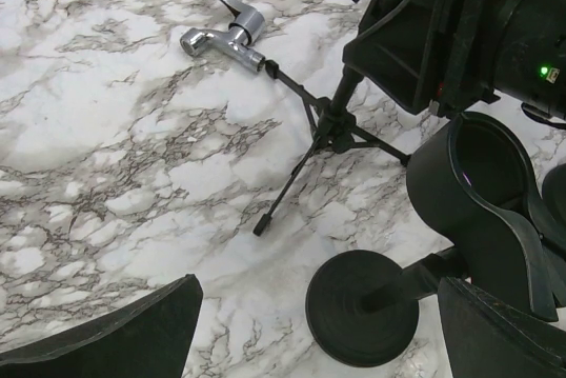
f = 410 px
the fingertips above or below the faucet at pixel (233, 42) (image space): below
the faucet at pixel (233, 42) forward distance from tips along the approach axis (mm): 352
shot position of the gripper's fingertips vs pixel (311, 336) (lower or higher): higher
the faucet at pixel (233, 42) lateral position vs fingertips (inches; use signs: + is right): -4.1
